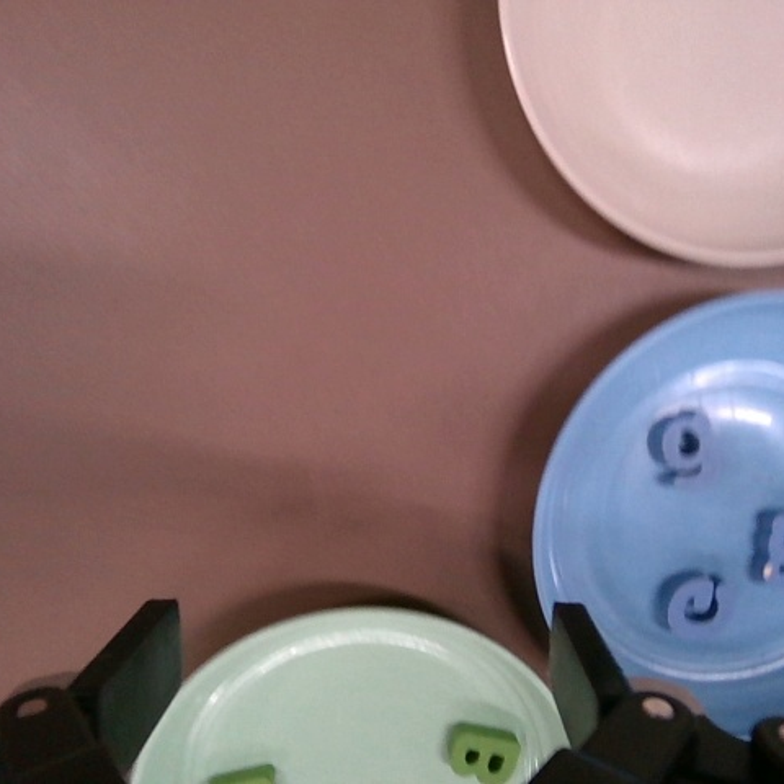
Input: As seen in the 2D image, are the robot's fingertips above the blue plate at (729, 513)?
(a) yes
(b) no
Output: (b)
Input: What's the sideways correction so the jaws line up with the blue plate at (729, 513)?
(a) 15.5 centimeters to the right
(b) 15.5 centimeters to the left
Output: (a)
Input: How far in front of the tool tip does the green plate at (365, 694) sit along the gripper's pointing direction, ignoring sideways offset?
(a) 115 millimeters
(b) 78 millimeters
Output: (a)
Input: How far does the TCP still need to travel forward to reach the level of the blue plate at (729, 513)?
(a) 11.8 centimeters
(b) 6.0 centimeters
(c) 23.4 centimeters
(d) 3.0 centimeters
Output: (a)
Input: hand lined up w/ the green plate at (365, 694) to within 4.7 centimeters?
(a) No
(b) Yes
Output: (a)
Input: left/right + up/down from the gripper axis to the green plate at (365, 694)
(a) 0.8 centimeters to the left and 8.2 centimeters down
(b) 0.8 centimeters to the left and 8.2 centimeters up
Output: (a)
